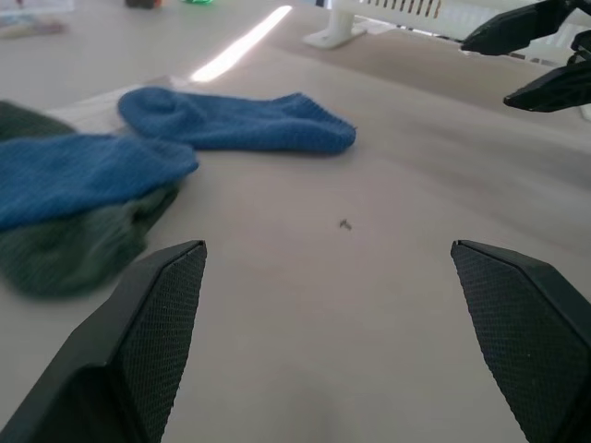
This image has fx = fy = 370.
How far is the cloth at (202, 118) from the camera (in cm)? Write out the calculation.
Real span ≈ 17.0 cm
Edge pixels: (122, 115), (351, 125)
Span in the image = √((351 - 122)² + (125 - 115)²) = 229 px
Depth = focal length · real span / span in the image = 370 · 17.0 / 229 = 27.5 cm
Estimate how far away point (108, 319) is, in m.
0.063
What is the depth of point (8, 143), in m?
0.201
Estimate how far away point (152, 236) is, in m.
0.184
